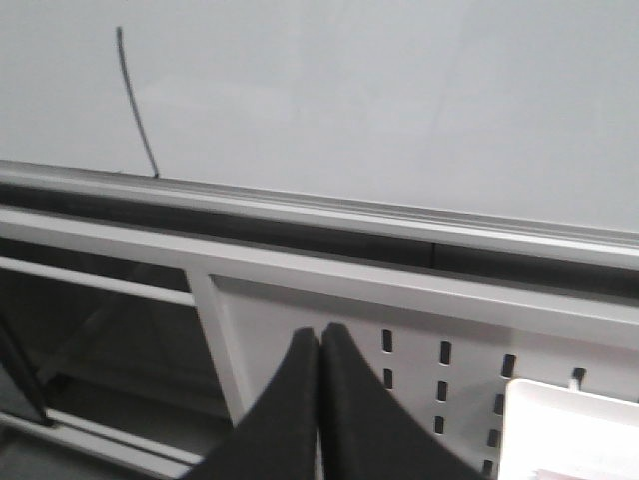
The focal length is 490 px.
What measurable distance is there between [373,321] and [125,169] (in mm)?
195

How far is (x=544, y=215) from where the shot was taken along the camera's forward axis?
24.3 cm

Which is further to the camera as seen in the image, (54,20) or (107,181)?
(107,181)

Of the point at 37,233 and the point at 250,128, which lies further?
the point at 37,233

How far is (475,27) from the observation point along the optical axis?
205 millimetres

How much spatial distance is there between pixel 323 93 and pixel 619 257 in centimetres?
16.4

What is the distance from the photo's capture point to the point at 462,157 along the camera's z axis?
240mm

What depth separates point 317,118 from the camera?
0.25m

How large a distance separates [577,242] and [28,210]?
399 mm

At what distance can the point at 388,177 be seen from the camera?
0.26 meters

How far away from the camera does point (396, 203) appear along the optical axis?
0.27 metres

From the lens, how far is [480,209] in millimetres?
253

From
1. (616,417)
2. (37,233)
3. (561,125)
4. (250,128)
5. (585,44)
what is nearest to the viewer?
(585,44)

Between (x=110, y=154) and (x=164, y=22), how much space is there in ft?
0.35

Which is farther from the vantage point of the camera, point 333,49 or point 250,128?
point 250,128

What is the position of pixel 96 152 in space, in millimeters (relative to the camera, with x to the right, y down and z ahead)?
(-150, -51, 324)

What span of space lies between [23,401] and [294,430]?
731 mm

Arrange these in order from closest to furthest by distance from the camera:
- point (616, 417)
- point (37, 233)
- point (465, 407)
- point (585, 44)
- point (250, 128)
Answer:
1. point (585, 44)
2. point (250, 128)
3. point (616, 417)
4. point (465, 407)
5. point (37, 233)

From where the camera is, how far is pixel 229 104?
0.27 metres

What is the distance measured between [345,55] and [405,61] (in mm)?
28

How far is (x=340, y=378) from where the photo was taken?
0.09 m

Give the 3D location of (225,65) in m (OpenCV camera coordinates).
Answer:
(-0.051, -0.085, 0.255)

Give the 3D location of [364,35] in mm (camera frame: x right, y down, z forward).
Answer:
(19, -88, 222)
